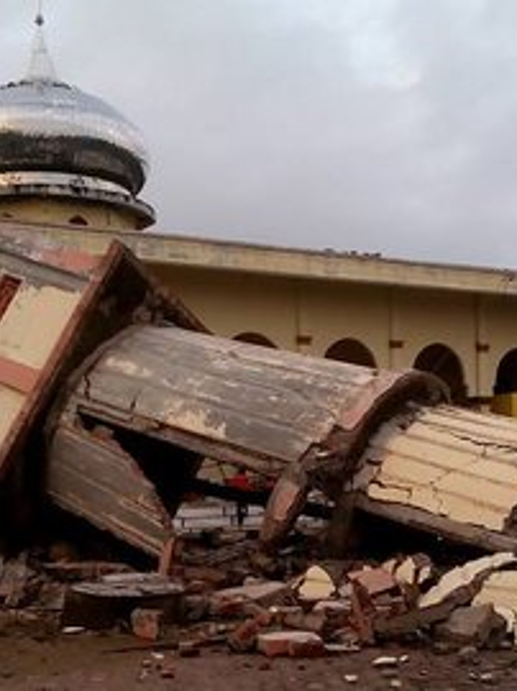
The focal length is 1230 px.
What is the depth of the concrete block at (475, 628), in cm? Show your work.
Endpoints: (436, 627), (506, 627)
True size ≈ 38.0 cm
Size in pixels = 506 - 436 = 70 px
Depth = focal length · true size / size in pixels = 1230 · 38.0 / 70 = 667.7 cm
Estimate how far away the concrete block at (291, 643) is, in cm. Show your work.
Endpoints: (256, 643), (324, 643)
True size ≈ 35.4 cm
Size in pixels = 324 - 256 = 68 px
Depth = focal length · true size / size in pixels = 1230 · 35.4 / 68 = 640.3 cm
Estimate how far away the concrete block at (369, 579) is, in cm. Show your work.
Endpoints: (348, 577), (396, 581)
True size ≈ 28.8 cm
Size in pixels = √((396 - 348)² + (581 - 577)²) = 48 px
Depth = focal length · true size / size in pixels = 1230 · 28.8 / 48 = 738.0 cm
